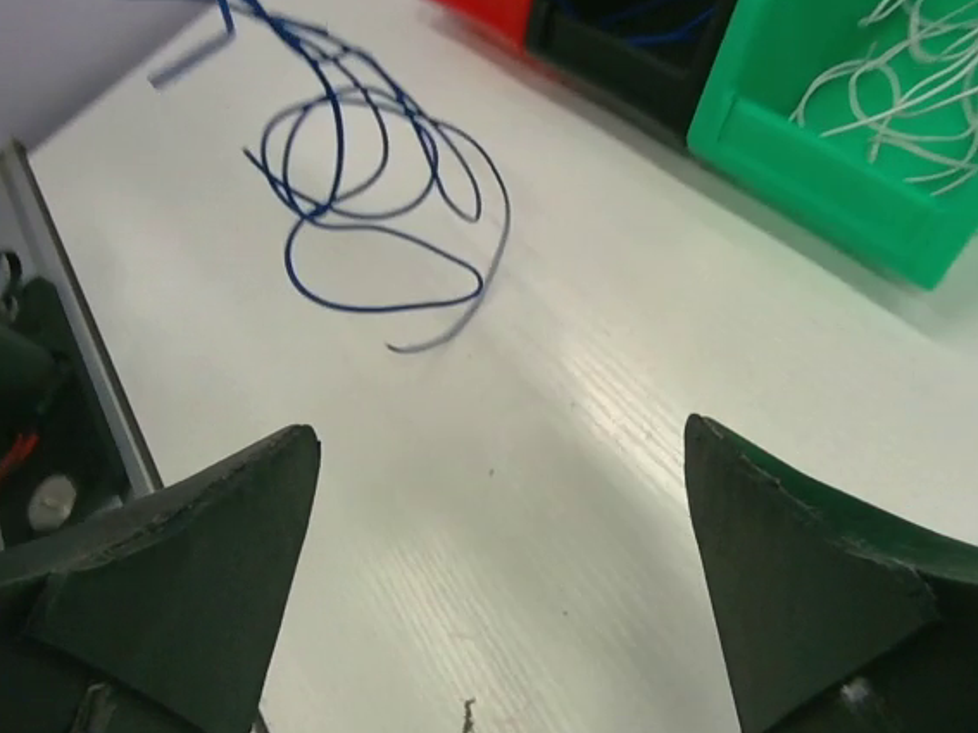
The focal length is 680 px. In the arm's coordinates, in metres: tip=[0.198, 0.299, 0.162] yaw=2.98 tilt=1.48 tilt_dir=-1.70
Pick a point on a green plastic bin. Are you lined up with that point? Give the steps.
Green plastic bin: pixel (792, 25)
Going straight down, the gripper lands at: (622, 586)
Offset right in the image ≈ 0.104 m
Offset up in the image ≈ 0.199 m
Image right, in the arm's axes = (cos(yaw), sin(yaw)) = (cos(2.98), sin(2.98)) = (-0.987, 0.161)
Image up, in the arm's axes = (-sin(yaw), cos(yaw)) = (-0.161, -0.987)
Move = offset right × image right + offset up × image up = 0.104 × (-0.987, 0.161) + 0.199 × (-0.161, -0.987) = (-0.135, -0.180) m
New position = tip + move = (0.198, 0.299) + (-0.135, -0.180) = (0.063, 0.119) m
Distance to move = √((-0.135)² + (-0.180)²) = 0.225 m
Lined up (within 0.02 m)? 0.225 ≥ 0.02, so no
